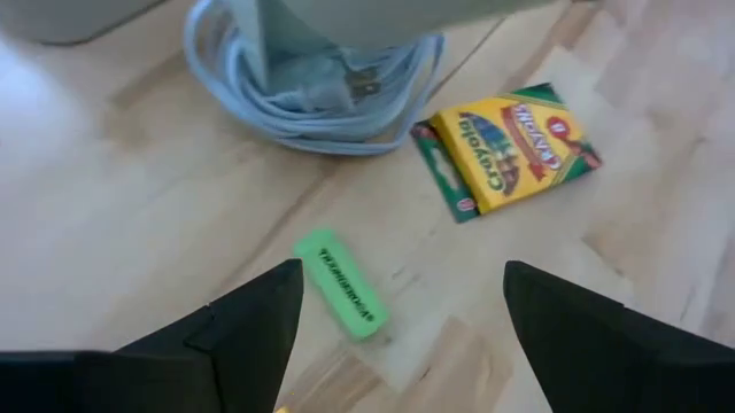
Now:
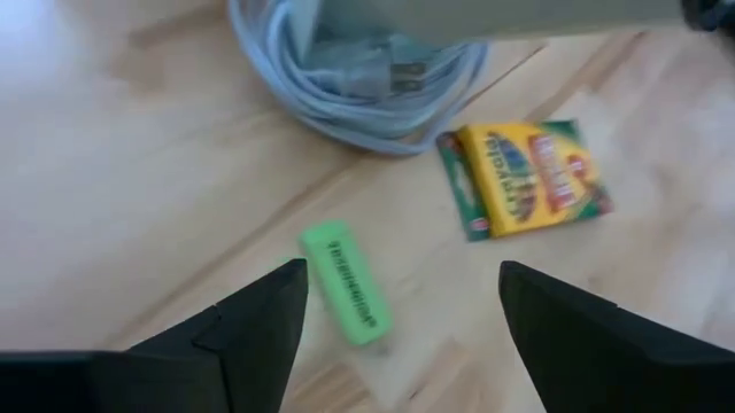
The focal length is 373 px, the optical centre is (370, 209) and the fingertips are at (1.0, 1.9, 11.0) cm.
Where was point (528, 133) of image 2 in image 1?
[501, 106]
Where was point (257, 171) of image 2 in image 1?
[246, 197]
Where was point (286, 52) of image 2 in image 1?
[248, 83]
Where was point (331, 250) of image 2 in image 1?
[322, 257]
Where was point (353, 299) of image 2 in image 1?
[350, 298]
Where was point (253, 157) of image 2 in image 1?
[239, 185]
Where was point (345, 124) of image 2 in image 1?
[317, 137]
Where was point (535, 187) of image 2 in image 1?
[516, 157]
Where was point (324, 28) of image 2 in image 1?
[280, 52]
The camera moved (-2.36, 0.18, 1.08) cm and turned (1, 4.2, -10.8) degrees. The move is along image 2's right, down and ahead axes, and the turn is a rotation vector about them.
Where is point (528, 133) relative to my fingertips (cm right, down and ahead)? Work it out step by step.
Same point in image 1: (501, 106)
Lens distortion: small
Without the rotation = (501, 106) rotated by (-1, -4.2, 10.8) degrees = (486, 138)
Disparity in x = 486 − 528 = -42 px
Pixels from centre = 486 − 370 = 116 px
Depth = (focal length × move right − pixels from centre × move ahead) ÷ disparity = (373 × (-2.36) − 116 × 1.08) ÷ (-42) = (-880.28 − 125.28) ÷ (-42) = -1005.56 ÷ (-42) = 23.9 cm
Right of the camera = (x − centre x) × depth ÷ focal length = (528 − 370) × 23.9 ÷ 373 = 10.1 cm
Down from the camera = (y − centre y) × depth ÷ focal length = (133 − 209) × 23.9 ÷ 373 = -4.9 cm
Offset = (right, down, depth) − fingertips = (10.1, -4.9, 23.9) − (1.0, 1.9, 11.0) = (9.1, -6.8, 12.9) cm
Is that point where the fingertips would close? no
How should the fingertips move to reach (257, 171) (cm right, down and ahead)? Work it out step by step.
Same point in image 1: (246, 197)
Lens distortion: small
Without the rotation = (246, 197) rotated by (-1, -4.2, 10.8) degrees = (219, 177)
Disparity in x = 219 − 257 = -38 px
Pixels from centre = 219 − 370 = -151 px
Depth = (focal length × move right − pixels from centre × move ahead) ÷ disparity = (373 × (-2.36) − (-151) × 1.08) ÷ (-38) = (-880.28 − (-163.08)) ÷ (-38) = -717.2 ÷ (-38) = 18.9 cm
Right of the camera = (x − centre x) × depth ÷ focal length = (257 − 370) × 18.9 ÷ 373 = -5.7 cm
Down from the camera = (y − centre y) × depth ÷ focal length = (171 − 209) × 18.9 ÷ 373 = -1.9 cm
Offset = (right, down, depth) − fingertips = (-5.7, -1.9, 18.9) − (1.0, 1.9, 11.0) = (-6.7, -3.8, 7.9) cm
Is that point where the fingertips would close? no
